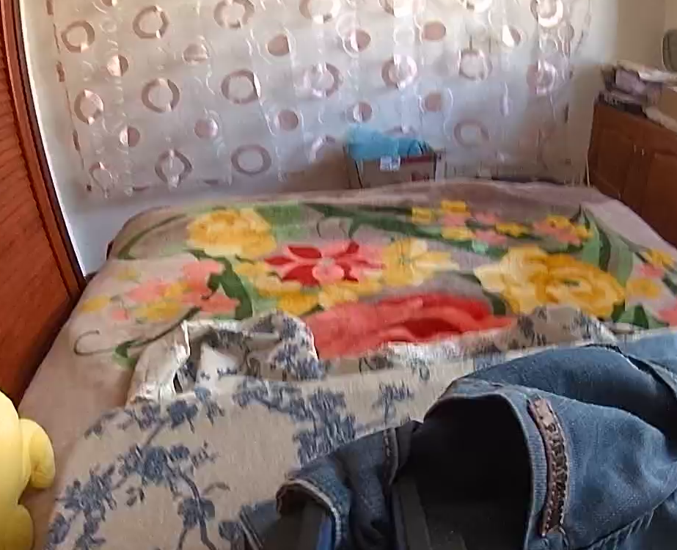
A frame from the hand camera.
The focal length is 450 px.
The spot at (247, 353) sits 0.629 m from the camera.
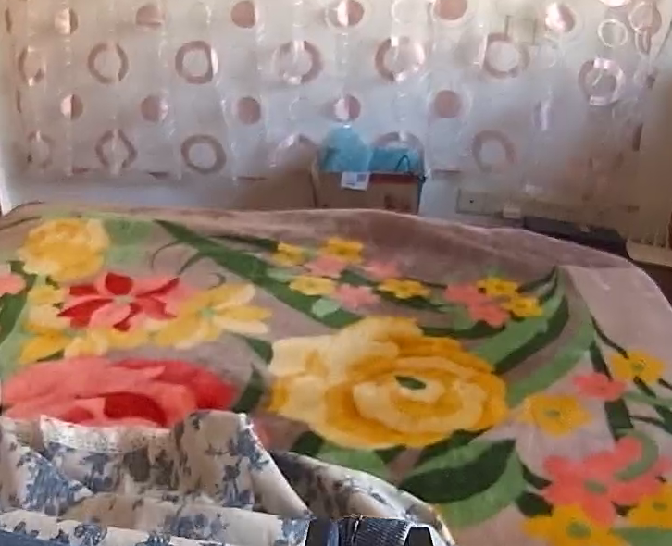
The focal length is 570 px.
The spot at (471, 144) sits 1.733 m from the camera.
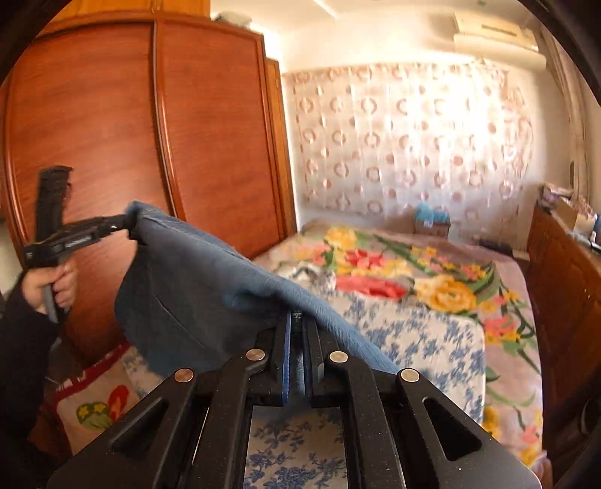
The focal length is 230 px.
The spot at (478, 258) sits 1.017 m from the camera.
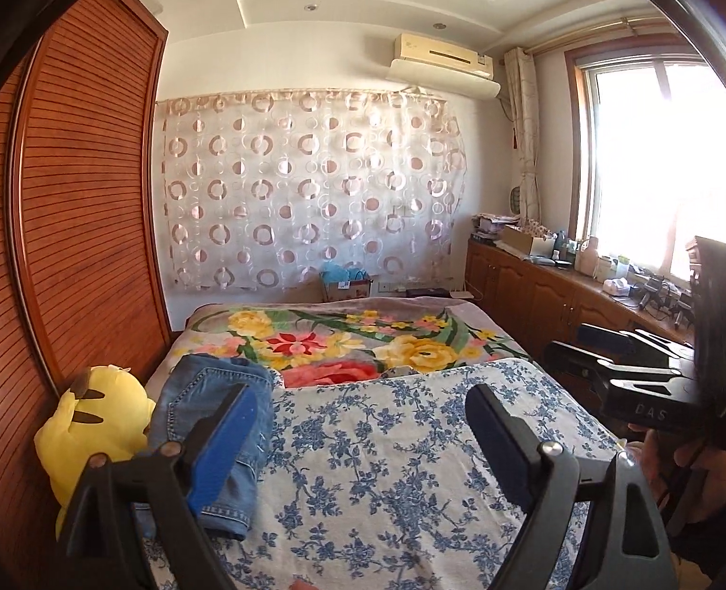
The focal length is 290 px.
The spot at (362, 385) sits 0.487 m from the camera.
